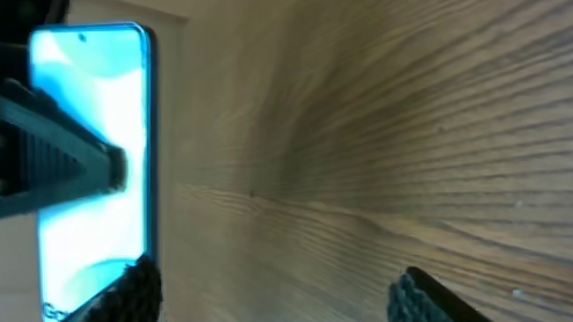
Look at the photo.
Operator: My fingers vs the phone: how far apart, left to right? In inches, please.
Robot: 3.3 to the left
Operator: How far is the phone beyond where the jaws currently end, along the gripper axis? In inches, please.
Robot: 3.5
